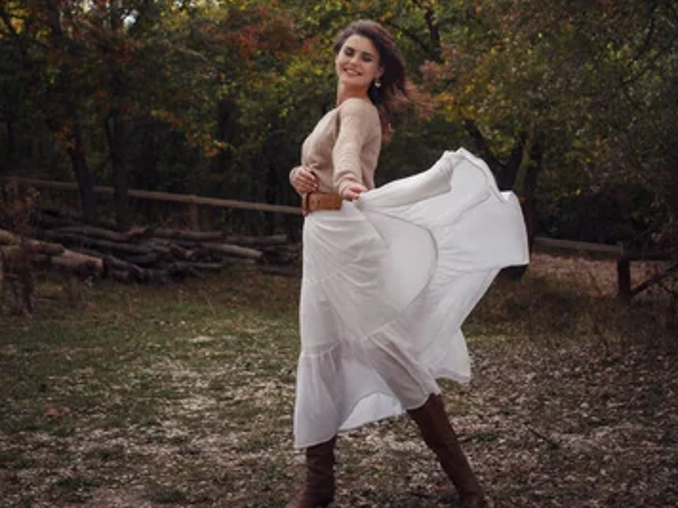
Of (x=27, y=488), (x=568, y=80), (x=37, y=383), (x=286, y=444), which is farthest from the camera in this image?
(x=568, y=80)

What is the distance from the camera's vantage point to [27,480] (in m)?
5.26

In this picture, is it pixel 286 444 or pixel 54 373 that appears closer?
pixel 286 444

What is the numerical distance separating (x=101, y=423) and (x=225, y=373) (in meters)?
1.81

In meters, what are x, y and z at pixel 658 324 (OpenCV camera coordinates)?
(3.10, 0.68, 9.83)

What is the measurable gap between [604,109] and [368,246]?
238 inches

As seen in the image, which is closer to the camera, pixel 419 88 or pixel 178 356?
pixel 178 356

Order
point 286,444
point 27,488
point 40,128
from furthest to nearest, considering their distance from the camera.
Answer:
point 40,128
point 286,444
point 27,488

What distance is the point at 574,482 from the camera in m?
5.15

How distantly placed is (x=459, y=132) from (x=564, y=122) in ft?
28.7

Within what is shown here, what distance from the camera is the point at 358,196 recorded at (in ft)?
14.4

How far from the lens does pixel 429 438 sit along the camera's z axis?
4.60 meters

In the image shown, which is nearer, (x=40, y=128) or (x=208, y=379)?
(x=208, y=379)

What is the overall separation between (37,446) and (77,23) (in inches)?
381

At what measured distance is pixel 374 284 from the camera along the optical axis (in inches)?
177

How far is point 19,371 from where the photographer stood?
26.2ft

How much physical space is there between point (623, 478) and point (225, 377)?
12.2 ft

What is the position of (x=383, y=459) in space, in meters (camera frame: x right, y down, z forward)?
(0.25, 1.13, 5.66)

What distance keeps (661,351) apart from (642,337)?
2.28ft

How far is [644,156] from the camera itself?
385 inches

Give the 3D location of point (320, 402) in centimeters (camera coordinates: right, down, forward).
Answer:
(-8, 67, 463)

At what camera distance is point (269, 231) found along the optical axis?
20019mm

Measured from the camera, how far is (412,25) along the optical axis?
18.1 metres
